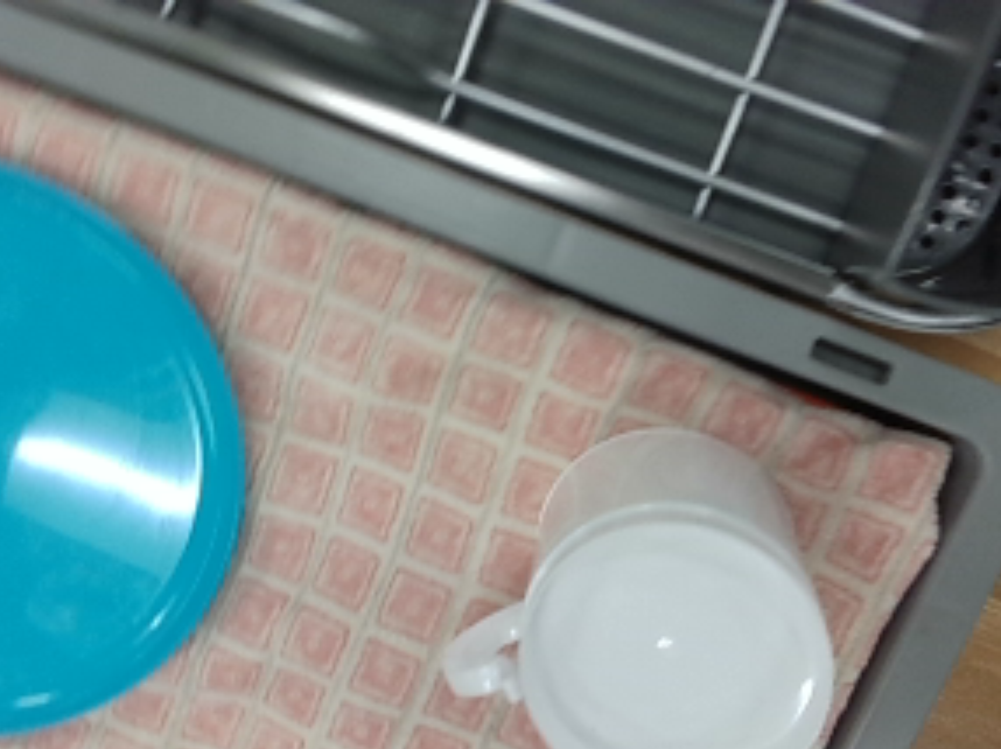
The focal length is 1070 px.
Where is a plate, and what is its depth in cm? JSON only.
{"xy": [29, 439], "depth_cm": 31.2}
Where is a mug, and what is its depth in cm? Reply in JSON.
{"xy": [687, 659], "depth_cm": 23.3}
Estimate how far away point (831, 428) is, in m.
0.284
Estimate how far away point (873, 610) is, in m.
0.284
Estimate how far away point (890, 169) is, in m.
0.283
